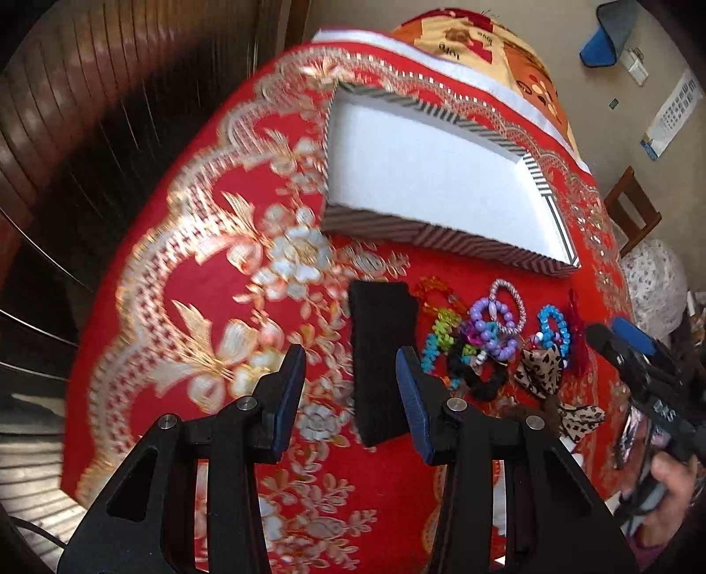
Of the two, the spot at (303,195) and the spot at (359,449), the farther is the spot at (303,195).
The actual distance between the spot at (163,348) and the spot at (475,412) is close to 7.4 inches.
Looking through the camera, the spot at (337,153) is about 10.1 inches away.
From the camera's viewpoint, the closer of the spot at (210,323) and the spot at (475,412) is the spot at (475,412).
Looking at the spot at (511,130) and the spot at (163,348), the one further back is the spot at (511,130).
